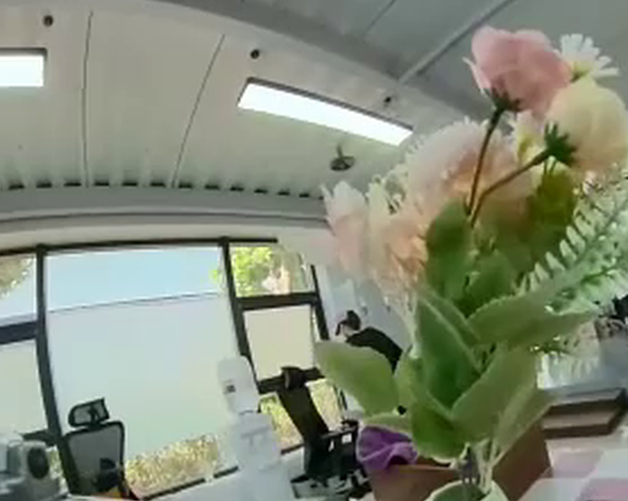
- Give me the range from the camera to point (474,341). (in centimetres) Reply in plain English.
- The camera sees point (474,341) at a depth of 11.3 cm.
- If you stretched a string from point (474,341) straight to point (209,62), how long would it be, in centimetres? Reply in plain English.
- The distance separating point (474,341) and point (209,62) is roughly 249.7 cm.
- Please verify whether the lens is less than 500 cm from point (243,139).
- yes
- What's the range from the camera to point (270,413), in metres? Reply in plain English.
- Relative to the camera, point (270,413) sits at a depth of 3.247 m.
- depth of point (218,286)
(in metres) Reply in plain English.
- In this image, the depth of point (218,286) is roughly 3.609 m.
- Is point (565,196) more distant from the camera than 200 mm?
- no
